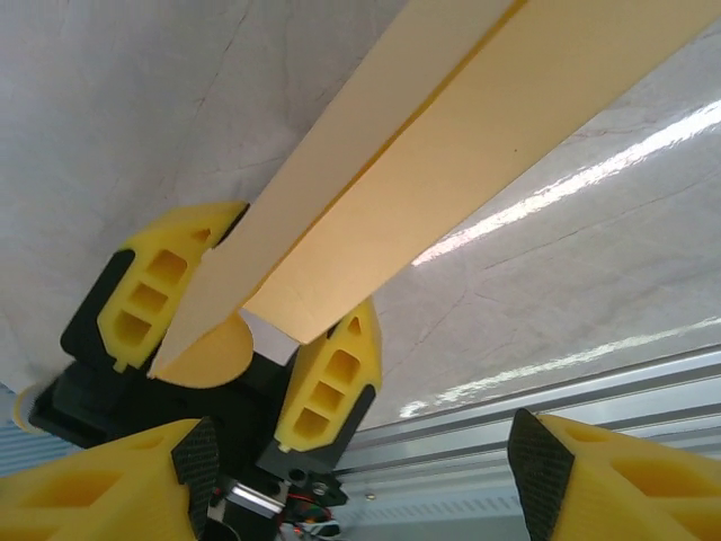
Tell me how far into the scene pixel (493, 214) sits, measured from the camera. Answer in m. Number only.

0.220

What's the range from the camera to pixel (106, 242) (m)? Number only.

0.326

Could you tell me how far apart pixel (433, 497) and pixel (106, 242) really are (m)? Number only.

0.344

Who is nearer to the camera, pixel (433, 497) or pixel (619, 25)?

pixel (619, 25)

